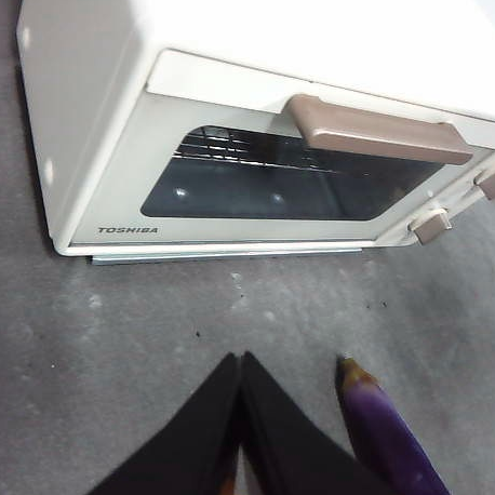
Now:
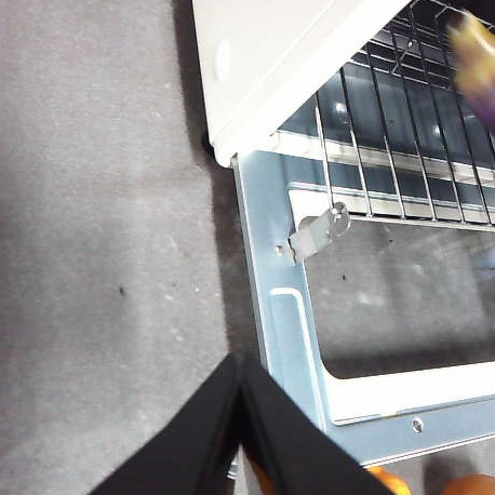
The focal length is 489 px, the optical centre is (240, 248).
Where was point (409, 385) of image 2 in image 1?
hidden
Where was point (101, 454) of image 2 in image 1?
out of view
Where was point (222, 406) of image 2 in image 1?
on the gripper
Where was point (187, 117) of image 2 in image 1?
[39, 219]
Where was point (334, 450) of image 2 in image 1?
on the gripper
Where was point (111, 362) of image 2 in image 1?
out of view
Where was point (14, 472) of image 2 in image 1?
out of view
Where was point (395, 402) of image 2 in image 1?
hidden
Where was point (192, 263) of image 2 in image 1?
[48, 343]
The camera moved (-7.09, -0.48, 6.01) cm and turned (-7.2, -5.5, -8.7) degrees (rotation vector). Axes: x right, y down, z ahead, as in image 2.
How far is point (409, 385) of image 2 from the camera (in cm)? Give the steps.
In image 1: hidden, so can't triangulate
Depth ≈ 27.0 cm
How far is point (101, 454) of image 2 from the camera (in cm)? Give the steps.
In image 1: out of view, so can't triangulate
Depth ≈ 21.7 cm
